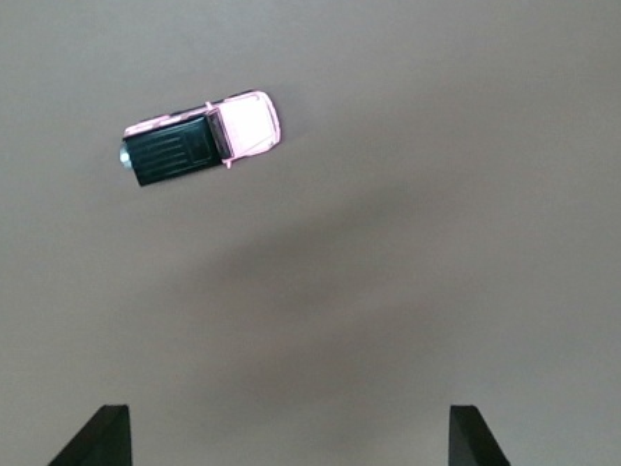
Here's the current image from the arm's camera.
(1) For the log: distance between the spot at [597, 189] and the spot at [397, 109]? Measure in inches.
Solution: 8.6 in.
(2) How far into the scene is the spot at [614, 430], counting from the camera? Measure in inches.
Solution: 24.1 in.
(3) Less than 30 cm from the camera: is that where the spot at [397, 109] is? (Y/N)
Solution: N.
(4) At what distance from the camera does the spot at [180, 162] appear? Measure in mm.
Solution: 442 mm.
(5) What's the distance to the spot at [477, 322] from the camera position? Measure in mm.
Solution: 555 mm.
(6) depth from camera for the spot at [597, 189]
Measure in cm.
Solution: 51.7 cm.
